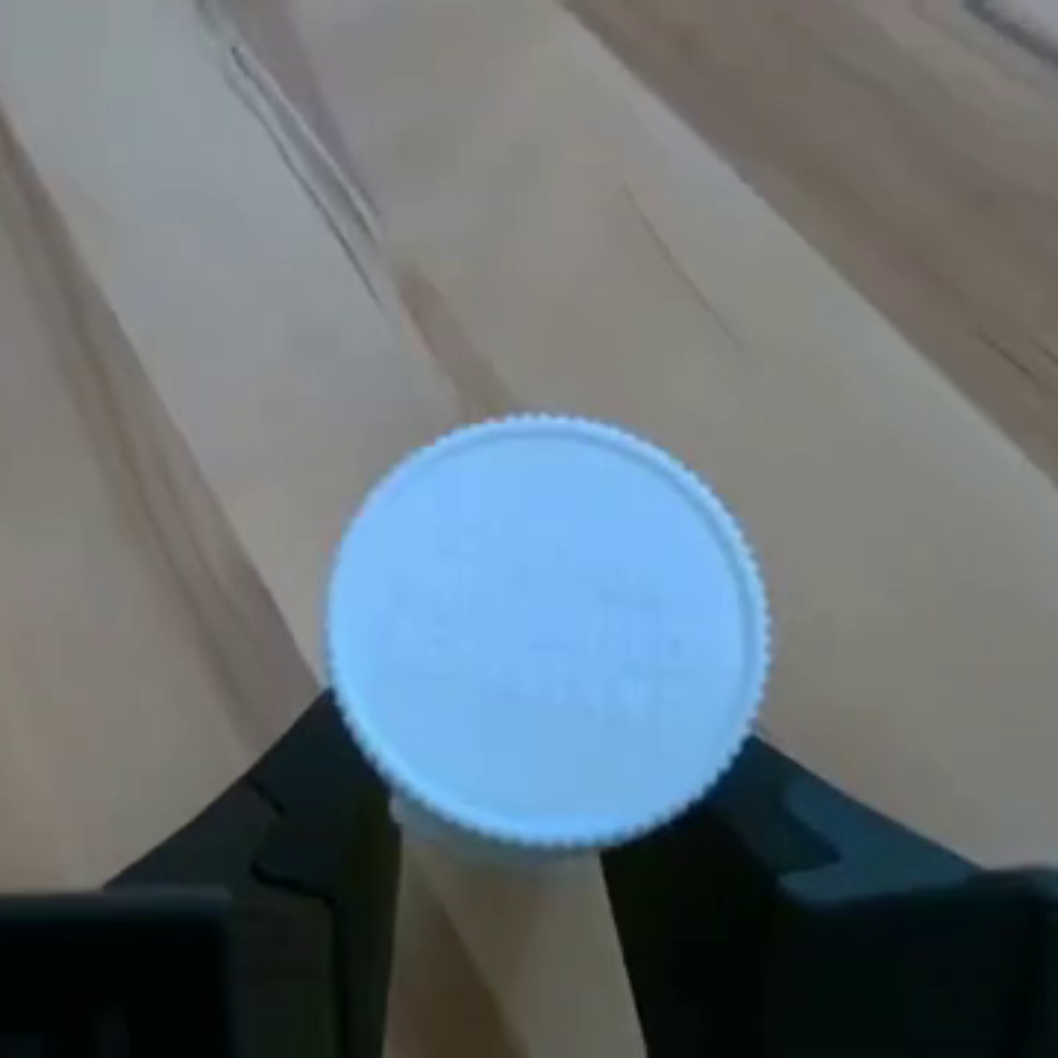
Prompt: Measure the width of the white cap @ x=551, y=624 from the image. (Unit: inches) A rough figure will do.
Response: 1 in

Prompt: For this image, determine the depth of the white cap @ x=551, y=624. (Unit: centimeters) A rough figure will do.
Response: 6 cm

